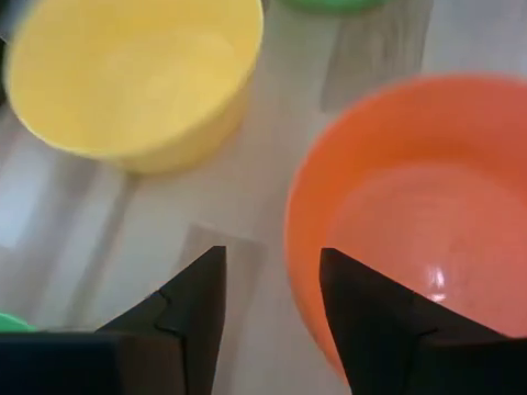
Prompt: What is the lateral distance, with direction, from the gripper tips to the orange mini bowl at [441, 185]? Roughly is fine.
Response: To be in line with the orange mini bowl, the fingertips should slide 8 cm to the right.

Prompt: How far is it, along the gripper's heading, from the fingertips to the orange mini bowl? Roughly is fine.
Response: Projected onto the approach axis, the distance from the fingertips to the orange mini bowl comes to 5 cm.

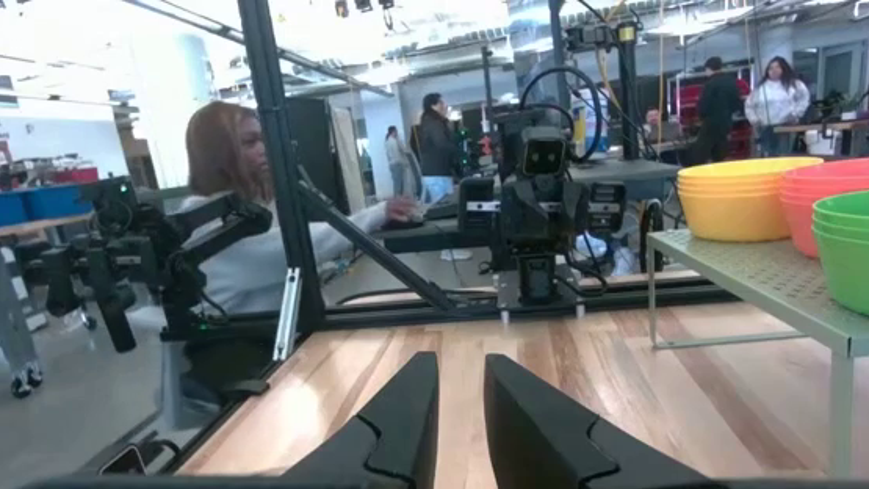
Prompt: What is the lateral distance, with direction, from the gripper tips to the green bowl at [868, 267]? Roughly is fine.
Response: To be in line with the green bowl at [868, 267], the fingertips should slide 23 cm to the right.

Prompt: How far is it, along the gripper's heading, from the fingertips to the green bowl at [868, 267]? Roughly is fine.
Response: Projected onto the approach axis, the distance from the fingertips to the green bowl at [868, 267] comes to 16 cm.

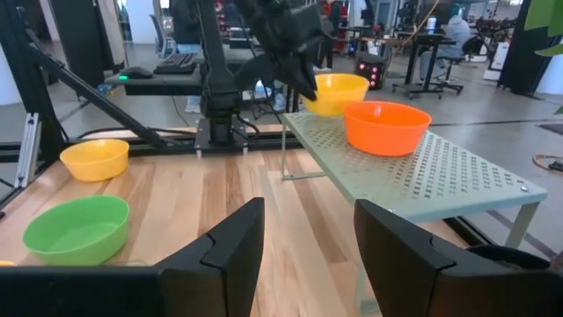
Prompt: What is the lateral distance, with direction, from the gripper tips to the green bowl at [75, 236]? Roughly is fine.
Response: To be in line with the green bowl at [75, 236], the fingertips should slide 32 cm to the left.

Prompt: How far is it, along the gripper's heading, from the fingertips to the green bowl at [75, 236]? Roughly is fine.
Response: Projected onto the approach axis, the distance from the fingertips to the green bowl at [75, 236] comes to 25 cm.

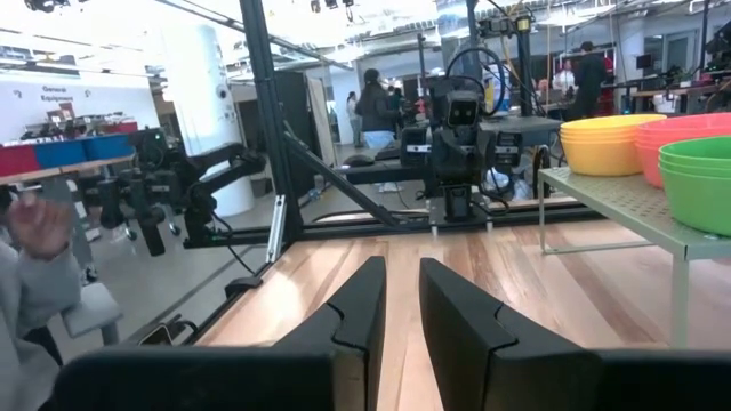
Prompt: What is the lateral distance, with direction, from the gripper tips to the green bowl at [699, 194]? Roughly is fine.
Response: To be in line with the green bowl at [699, 194], the fingertips should slide 23 cm to the right.

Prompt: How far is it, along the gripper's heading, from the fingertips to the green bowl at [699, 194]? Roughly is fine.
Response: Projected onto the approach axis, the distance from the fingertips to the green bowl at [699, 194] comes to 16 cm.

